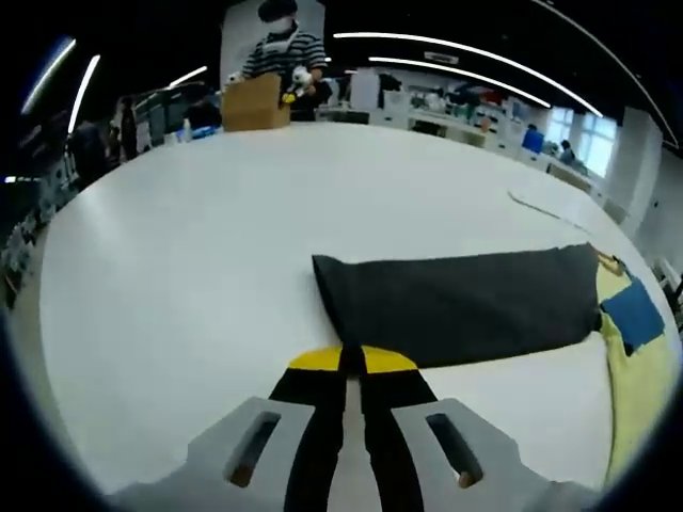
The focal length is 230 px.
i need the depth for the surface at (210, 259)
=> 7.6 in
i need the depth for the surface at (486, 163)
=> 22.5 in
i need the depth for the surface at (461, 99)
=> 156.4 in
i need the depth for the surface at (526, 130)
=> 62.1 in
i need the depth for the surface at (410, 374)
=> 3.2 in
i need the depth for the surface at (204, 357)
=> 4.5 in
